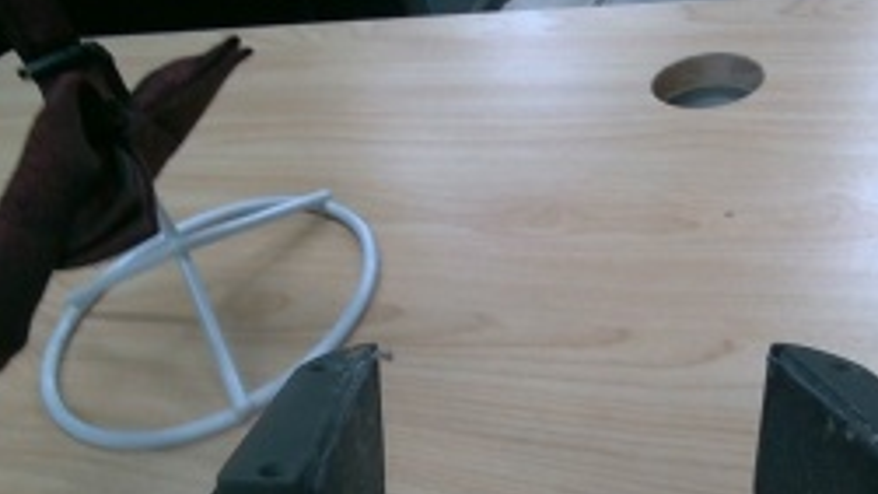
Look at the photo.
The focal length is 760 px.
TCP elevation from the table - 8.9cm.
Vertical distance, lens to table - 17.6cm.
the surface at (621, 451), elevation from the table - 0.0cm.
